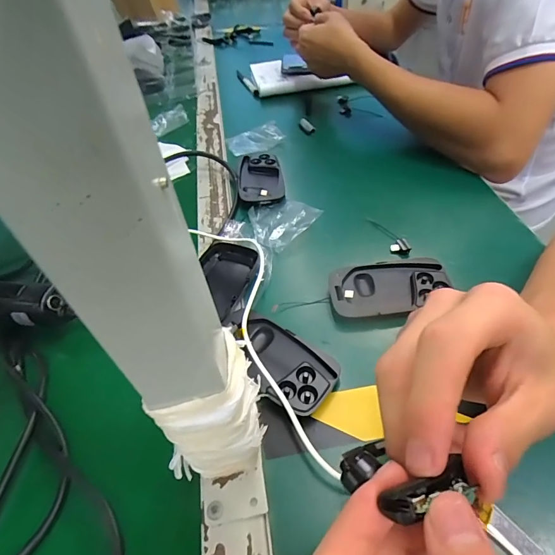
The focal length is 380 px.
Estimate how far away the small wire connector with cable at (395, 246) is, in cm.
38.7
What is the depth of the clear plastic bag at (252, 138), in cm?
54.4
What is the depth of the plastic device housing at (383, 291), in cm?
33.9
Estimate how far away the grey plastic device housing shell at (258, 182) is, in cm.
46.7
